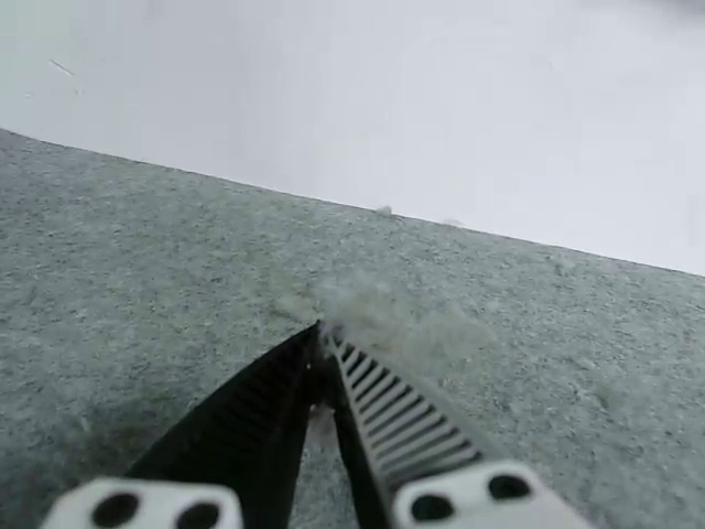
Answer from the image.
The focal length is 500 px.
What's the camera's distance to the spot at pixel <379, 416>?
0.096 m.
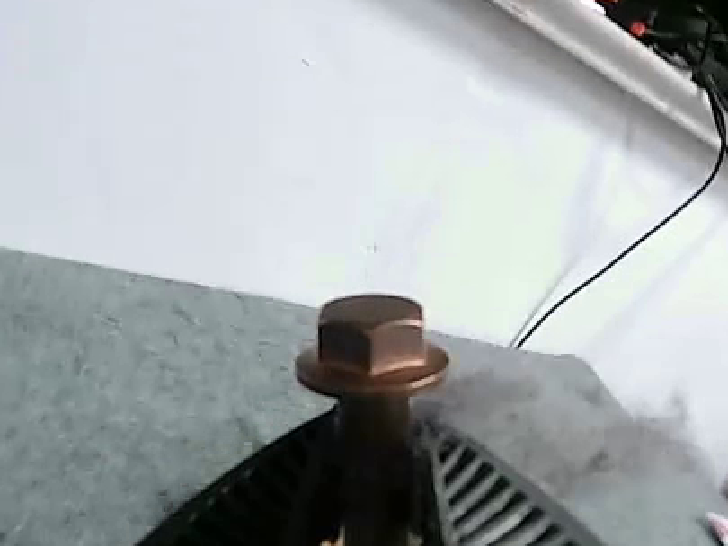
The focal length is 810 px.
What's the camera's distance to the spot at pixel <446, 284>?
0.621 m.
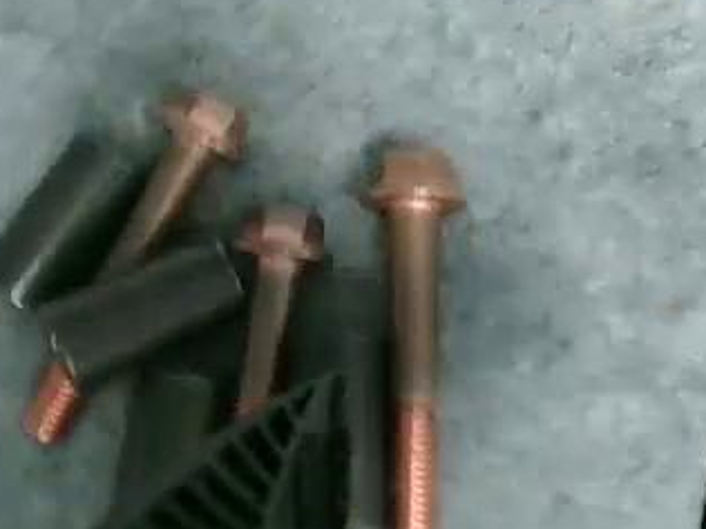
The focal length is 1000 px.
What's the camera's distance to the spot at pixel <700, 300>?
0.177 m.
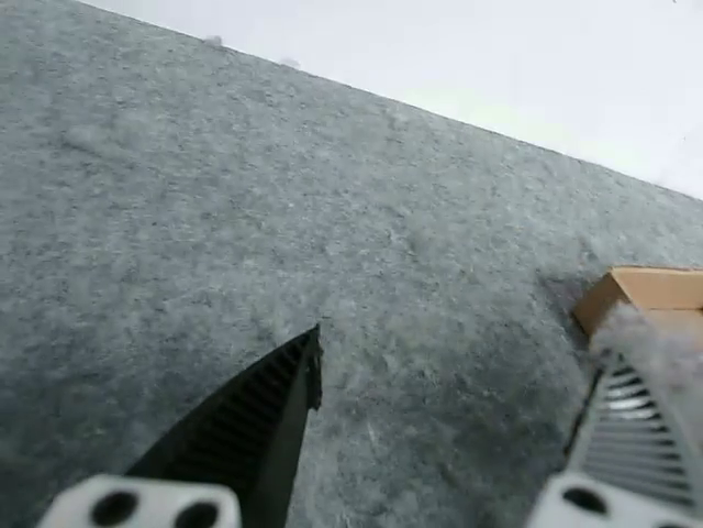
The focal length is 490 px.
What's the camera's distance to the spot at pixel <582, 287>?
0.332 m.
